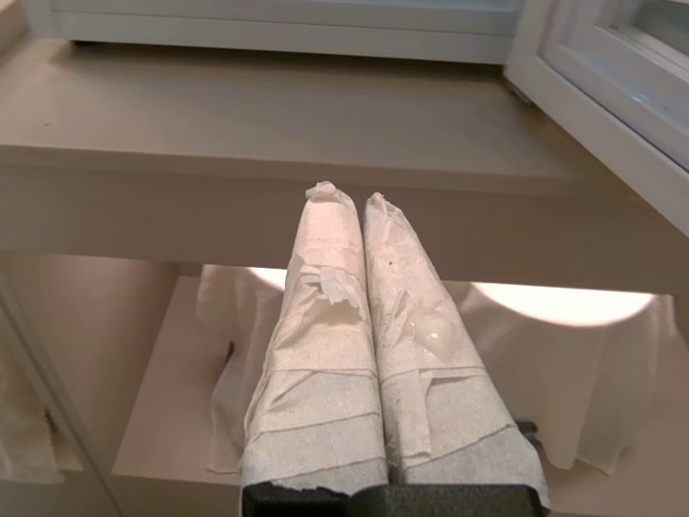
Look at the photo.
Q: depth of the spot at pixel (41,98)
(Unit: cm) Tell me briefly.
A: Its depth is about 36.9 centimeters.
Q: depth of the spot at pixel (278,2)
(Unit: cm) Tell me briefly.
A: Its depth is about 38.0 centimeters.
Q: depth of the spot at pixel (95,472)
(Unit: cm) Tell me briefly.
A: Its depth is about 68.7 centimeters.
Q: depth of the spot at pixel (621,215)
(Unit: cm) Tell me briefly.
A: Its depth is about 35.4 centimeters.
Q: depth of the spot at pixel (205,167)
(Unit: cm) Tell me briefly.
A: Its depth is about 33.6 centimeters.
